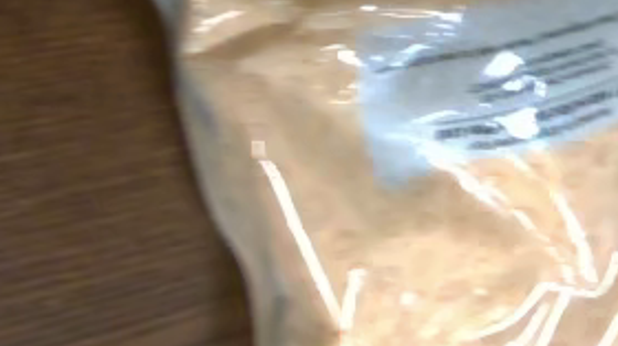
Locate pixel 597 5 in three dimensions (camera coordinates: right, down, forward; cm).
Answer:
(5.9, -3.4, 14.1)

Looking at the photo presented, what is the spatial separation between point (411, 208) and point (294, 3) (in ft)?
0.17

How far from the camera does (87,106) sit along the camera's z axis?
5.43 inches

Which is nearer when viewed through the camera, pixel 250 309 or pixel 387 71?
pixel 387 71

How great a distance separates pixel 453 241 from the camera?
0.16m

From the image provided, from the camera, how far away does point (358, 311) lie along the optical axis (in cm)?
15.6

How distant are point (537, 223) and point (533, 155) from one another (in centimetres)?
1.9

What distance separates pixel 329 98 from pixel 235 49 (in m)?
0.02

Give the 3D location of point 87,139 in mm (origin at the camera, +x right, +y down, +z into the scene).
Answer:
(-42, -6, 140)

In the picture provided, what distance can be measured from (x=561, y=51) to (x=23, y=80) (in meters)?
0.10

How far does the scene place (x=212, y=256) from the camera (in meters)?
0.15

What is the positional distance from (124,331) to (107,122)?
0.145 ft

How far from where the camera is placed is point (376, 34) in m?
0.13

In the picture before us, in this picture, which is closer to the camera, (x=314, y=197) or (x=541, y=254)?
(x=314, y=197)

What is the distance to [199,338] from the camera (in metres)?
0.16

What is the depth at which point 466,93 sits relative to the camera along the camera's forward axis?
0.14m

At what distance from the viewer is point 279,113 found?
13.6cm

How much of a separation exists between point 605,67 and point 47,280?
0.401 ft

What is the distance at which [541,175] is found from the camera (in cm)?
15.6

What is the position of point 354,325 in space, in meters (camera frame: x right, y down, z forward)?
(0.010, 0.033, 0.157)
